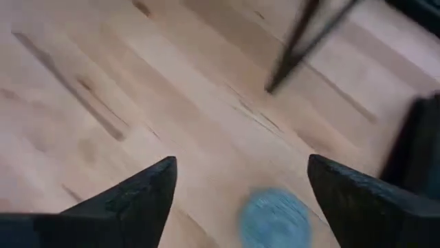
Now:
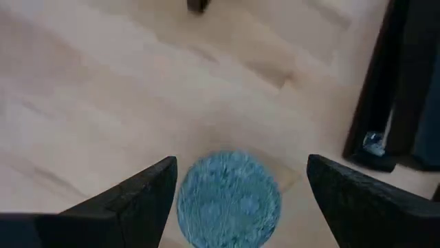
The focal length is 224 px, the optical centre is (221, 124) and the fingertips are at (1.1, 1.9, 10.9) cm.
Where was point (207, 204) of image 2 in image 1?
[253, 231]
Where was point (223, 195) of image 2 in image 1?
[266, 225]
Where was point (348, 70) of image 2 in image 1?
[370, 152]
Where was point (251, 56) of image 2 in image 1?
[300, 126]
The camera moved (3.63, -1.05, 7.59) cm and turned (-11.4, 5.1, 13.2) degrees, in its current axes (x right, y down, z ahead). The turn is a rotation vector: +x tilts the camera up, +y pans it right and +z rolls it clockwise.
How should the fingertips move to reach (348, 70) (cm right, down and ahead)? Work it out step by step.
In image 1: (370, 152)
Lens distortion: small
Without the rotation = (370, 152) rotated by (11.4, -5.1, -13.2) degrees = (341, 76)
Parallax in x = 341 − 348 = -7 px, too small to triangulate
Depth by eye ≈ 17.7 cm
Right of the camera = (x − centre x) × depth / focal length = (348 − 221) × 17.7 / 224 = 10.0 cm
Down from the camera = (y − centre y) × depth / focal length = (70 − 124) × 17.7 / 224 = -4.3 cm
Offset = (right, down, depth) − fingertips = (10.0, -4.3, 17.7) − (1.1, 1.9, 10.9) = (8.9, -6.2, 6.8) cm
Between the fingers? no
